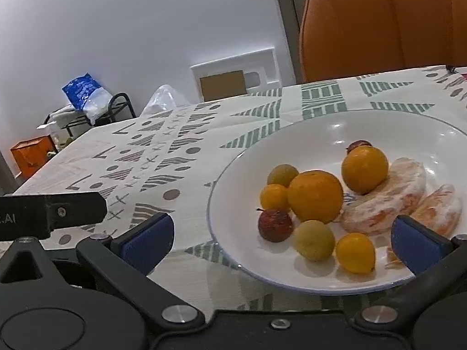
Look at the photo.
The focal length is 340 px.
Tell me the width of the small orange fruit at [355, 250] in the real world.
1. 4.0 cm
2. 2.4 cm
2.
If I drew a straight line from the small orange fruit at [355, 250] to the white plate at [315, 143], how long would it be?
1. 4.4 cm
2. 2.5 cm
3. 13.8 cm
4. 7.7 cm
3.
